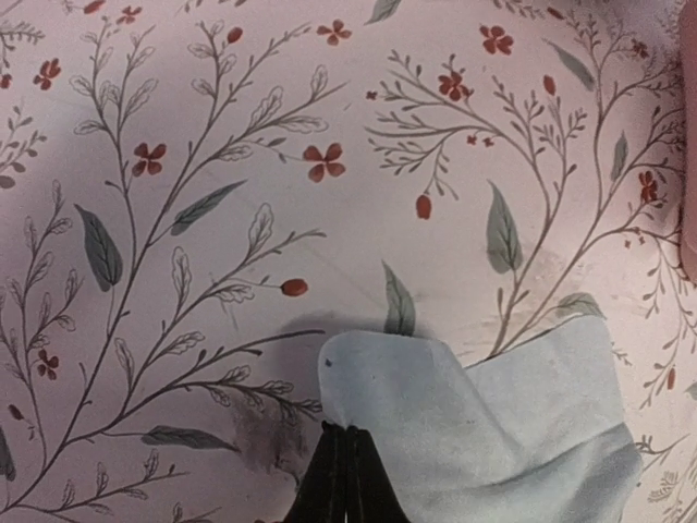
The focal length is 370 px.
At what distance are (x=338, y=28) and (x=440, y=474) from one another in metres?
0.16

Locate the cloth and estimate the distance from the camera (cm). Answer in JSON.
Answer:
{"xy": [512, 425], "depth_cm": 10.8}

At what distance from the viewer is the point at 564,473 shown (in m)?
0.11

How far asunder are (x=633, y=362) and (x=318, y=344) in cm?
13.3

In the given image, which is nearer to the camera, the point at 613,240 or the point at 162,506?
the point at 162,506

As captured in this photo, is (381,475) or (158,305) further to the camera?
(158,305)

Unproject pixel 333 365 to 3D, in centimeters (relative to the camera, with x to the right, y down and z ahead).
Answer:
(-0.3, 3.0, 9.8)

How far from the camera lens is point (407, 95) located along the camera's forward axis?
0.12 meters

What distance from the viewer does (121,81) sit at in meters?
0.12

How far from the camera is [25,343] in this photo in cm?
10.5

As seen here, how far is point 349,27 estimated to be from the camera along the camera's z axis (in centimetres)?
12.5

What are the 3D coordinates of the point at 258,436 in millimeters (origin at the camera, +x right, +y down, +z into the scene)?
(-28, 59, 110)

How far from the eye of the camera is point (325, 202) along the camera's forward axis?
11.8 cm

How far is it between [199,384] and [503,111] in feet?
0.48

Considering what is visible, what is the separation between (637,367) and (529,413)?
0.208ft

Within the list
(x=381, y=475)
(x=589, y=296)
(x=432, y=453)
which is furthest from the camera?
(x=589, y=296)

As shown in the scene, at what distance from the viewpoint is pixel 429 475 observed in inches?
4.02

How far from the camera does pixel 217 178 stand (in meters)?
0.12
